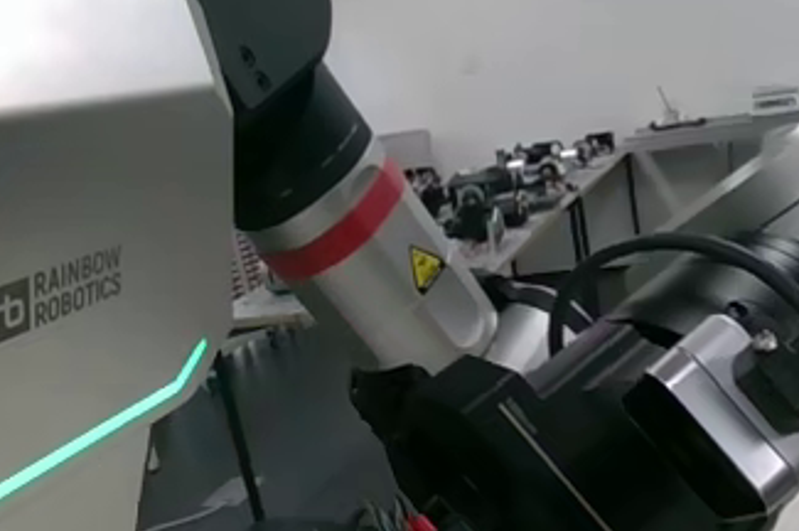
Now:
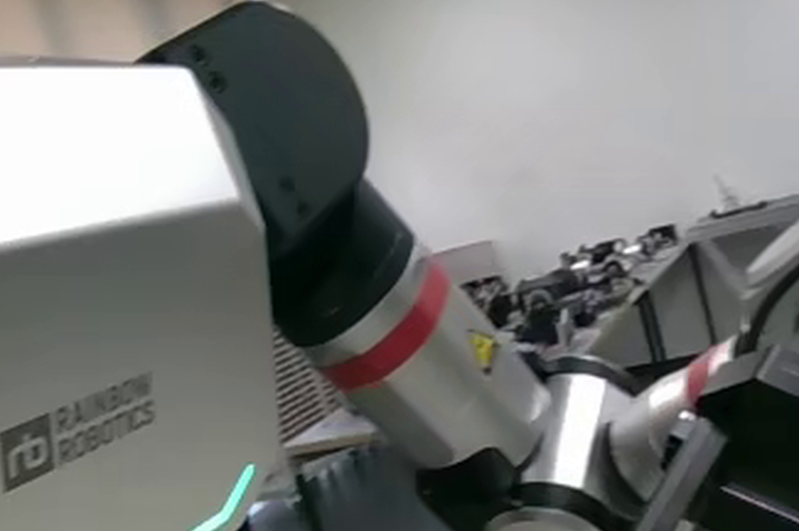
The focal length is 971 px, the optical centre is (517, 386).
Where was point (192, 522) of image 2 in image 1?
[148, 389]
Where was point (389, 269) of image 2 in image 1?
[342, 159]
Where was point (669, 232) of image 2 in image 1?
[607, 139]
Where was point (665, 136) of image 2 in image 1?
[613, 41]
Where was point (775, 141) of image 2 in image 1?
[722, 59]
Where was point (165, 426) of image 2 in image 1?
[131, 297]
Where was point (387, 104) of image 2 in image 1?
out of view
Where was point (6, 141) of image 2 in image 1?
out of view
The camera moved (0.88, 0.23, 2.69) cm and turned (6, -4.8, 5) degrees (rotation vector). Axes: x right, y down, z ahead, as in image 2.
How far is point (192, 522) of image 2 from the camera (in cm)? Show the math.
Same point in image 1: (148, 389)
Lens distortion: small
Without the rotation = (148, 389) rotated by (-6, 4.8, -5) degrees = (242, 518)
Parallax in x = 242 - 192 = 50 px
Pixels from centre = 242 - 517 = -275 px
Depth = (focal length × move right - pixels from centre × move ahead) / parallax = (971 × 0.88 - (-275) × 2.69) / 50 = (854.48 - (-739.75)) / 50 = 1594.23 / 50 = 31.9 cm
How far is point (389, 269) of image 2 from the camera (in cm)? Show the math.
Same point in image 1: (342, 159)
Lens distortion: small
Without the rotation = (342, 159) rotated by (-6, 4.8, -5) degrees = (413, 278)
Parallax in x = 413 - 389 = 24 px
Pixels from centre = 413 - 517 = -104 px
Depth = (focal length × move right - pixels from centre × move ahead) / parallax = (971 × 0.88 - (-104) × 2.69) / 24 = (854.48 - (-279.76)) / 24 = 1134.24 / 24 = 47.3 cm
